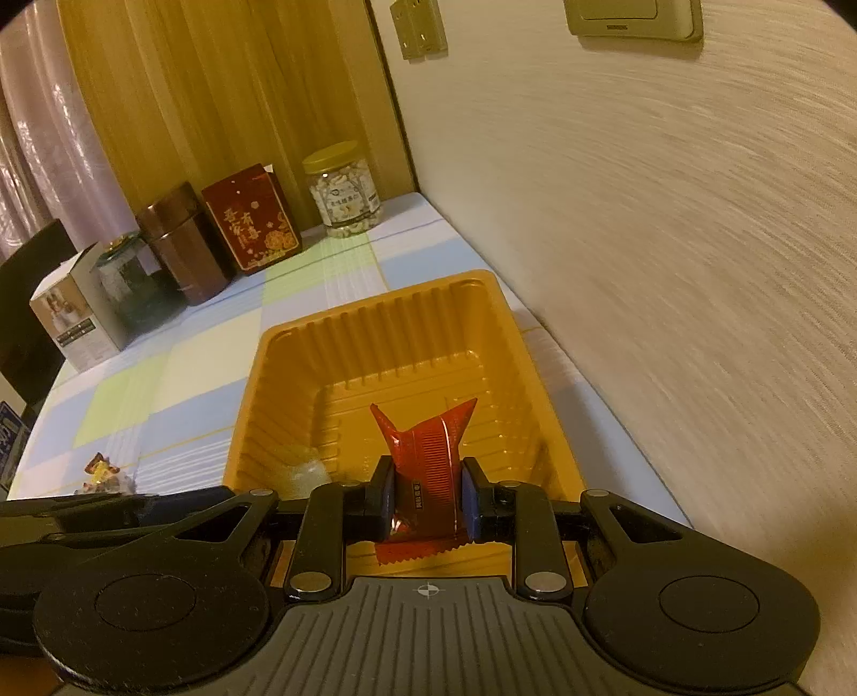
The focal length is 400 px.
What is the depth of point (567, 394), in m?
0.312
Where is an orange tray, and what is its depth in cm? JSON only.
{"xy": [415, 351], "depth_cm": 36.5}
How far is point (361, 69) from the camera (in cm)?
52.4
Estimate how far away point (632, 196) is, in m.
0.176
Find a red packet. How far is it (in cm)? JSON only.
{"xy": [427, 520], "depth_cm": 12.5}
